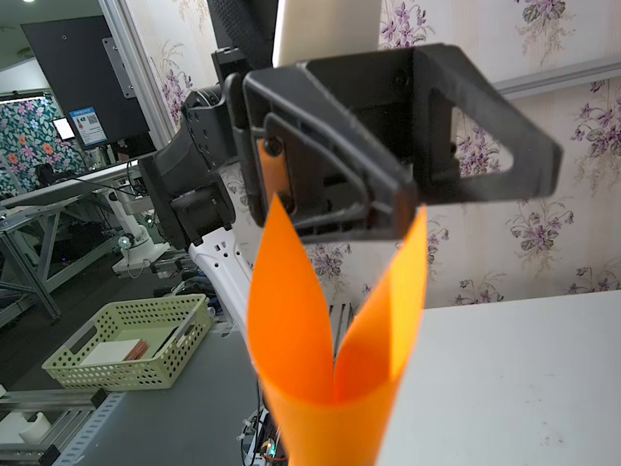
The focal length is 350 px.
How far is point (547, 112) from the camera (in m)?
0.618
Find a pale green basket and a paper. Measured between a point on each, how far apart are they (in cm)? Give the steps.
Pale green basket: at (149, 318), depth ≈ 89.4 cm
Paper: at (321, 430), depth ≈ 5.1 cm
Difference in the image plane ≈ 47.9 cm
Depth difference = 89.4 − 5.1 = 84.3 cm
Total distance = √(difference in the image plane² + depth difference²) = √(47.9² + 84.3²) = 97.0 cm
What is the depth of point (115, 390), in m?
0.740
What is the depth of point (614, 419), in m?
0.468
